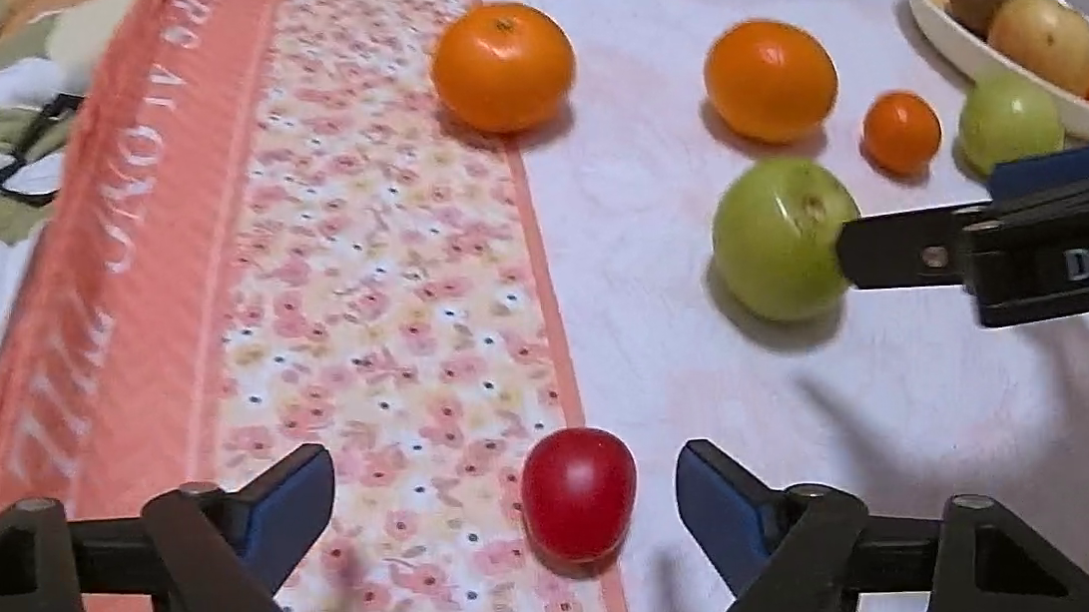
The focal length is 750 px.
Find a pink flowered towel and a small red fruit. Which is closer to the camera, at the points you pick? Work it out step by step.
Pink flowered towel: at (347, 281), depth ≈ 24.7 cm
Small red fruit: at (578, 494), depth ≈ 17.8 cm
Compare the depths: 17.8 < 24.7
Answer: small red fruit
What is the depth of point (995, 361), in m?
0.236
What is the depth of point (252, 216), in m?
0.266
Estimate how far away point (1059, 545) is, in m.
0.186
